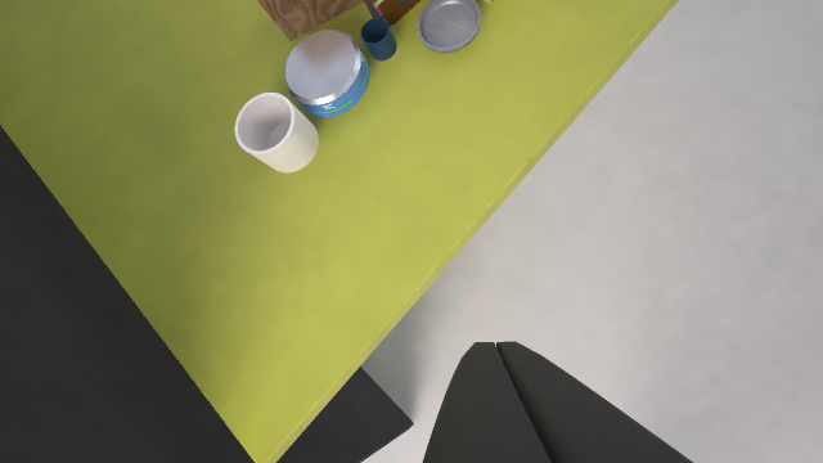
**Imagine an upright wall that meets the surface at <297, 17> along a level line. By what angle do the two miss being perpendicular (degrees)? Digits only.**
90

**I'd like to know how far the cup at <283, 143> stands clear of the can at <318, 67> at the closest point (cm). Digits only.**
0.7

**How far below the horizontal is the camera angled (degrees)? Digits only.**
70

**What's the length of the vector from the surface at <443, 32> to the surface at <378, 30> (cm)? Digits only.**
6.7

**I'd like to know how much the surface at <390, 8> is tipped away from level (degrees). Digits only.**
90

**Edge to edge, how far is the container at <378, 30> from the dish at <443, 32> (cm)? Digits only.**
2.4

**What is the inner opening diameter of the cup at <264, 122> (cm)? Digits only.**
5.8

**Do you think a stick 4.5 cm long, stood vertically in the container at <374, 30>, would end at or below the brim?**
no

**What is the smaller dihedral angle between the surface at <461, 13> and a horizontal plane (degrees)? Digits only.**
0

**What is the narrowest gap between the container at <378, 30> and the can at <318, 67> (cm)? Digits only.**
0.6

